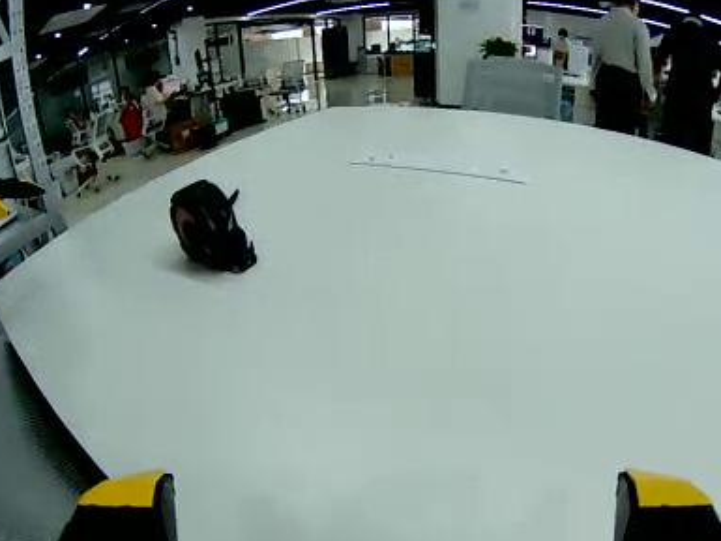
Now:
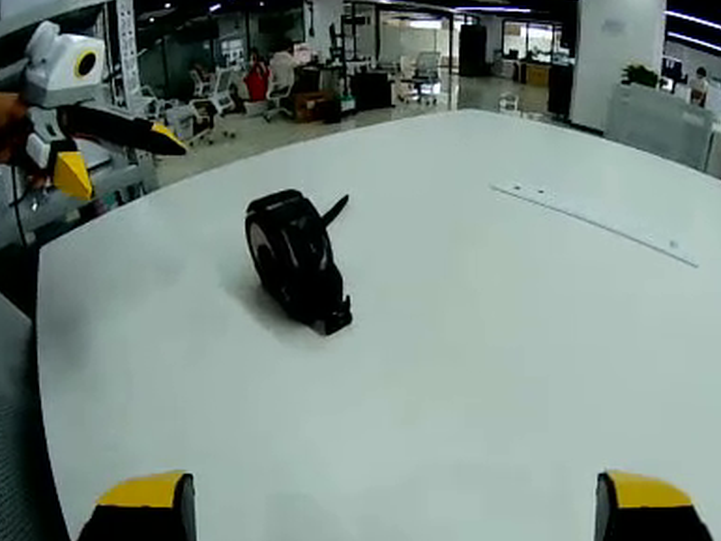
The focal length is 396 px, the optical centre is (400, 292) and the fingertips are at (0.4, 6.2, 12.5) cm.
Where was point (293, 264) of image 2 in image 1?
[211, 228]
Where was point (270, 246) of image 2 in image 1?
[193, 219]
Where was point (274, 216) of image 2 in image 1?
[192, 197]
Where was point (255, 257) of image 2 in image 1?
[181, 235]
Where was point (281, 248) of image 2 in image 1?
[201, 218]
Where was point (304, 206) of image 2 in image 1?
[213, 189]
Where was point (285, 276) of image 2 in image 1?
[207, 238]
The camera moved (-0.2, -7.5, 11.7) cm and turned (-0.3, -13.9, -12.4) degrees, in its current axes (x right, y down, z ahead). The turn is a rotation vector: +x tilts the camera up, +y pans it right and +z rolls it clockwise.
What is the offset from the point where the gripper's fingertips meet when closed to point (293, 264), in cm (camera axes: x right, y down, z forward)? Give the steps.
Same point in image 1: (211, 228)
Lens distortion: too large to triangulate
Estimated depth ≈ 27.9 cm
Right of the camera ≈ -7.8 cm
Down from the camera ≈ -2.0 cm
Offset = (right, down, depth) − fingertips = (-7.8, -2.0, 27.9) − (0.4, 6.2, 12.5) = (-8.2, -8.2, 15.4) cm
Between the fingers? no
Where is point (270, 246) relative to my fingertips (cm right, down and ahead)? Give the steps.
Same point in image 1: (193, 219)
Lens distortion: too large to triangulate
Estimated depth ≈ 28.4 cm
Right of the camera ≈ -9.8 cm
Down from the camera ≈ -3.5 cm
Offset = (right, down, depth) − fingertips = (-9.8, -3.5, 28.4) − (0.4, 6.2, 12.5) = (-10.2, -9.7, 15.9) cm
Between the fingers? no
